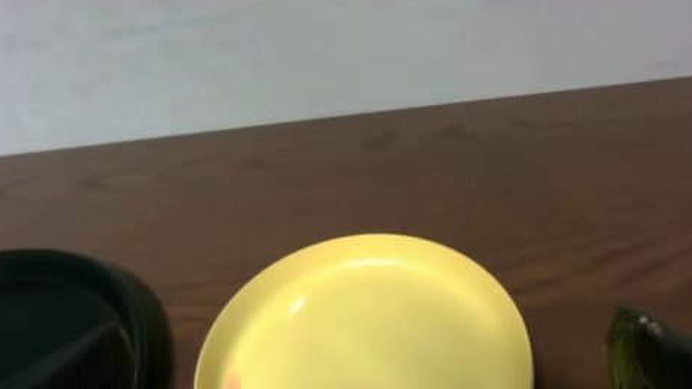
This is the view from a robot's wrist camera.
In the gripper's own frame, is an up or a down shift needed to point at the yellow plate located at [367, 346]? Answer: down
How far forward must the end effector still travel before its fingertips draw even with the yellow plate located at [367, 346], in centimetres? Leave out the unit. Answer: 15.4
